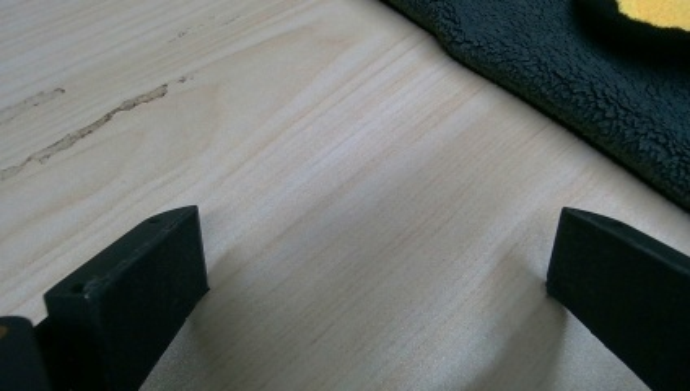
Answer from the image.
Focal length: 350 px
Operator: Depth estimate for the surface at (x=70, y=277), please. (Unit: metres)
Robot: roughly 0.055 metres
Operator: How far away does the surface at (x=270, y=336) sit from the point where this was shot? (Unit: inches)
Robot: roughly 3.6 inches
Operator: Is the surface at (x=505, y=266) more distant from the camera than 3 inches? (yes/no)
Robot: yes
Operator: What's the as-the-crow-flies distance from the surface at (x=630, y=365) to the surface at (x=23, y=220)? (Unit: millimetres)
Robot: roughly 157 millimetres
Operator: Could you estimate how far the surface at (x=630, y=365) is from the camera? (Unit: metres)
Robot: roughly 0.065 metres
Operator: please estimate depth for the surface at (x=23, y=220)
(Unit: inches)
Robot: roughly 4.1 inches
